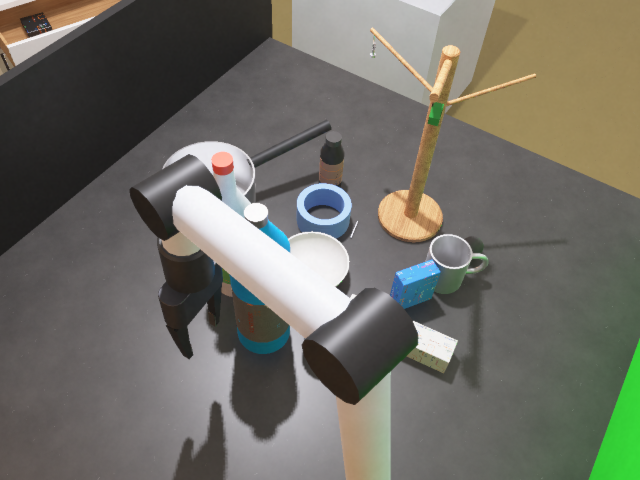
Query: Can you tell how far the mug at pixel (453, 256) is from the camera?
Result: about 109.4 cm
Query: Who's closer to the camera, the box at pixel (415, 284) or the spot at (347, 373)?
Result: the spot at (347, 373)
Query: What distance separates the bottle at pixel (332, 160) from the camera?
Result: about 114.2 cm
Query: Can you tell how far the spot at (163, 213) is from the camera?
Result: about 56.3 cm
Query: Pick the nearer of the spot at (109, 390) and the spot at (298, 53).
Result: the spot at (109, 390)
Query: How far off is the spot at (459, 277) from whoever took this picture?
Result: about 104.2 cm
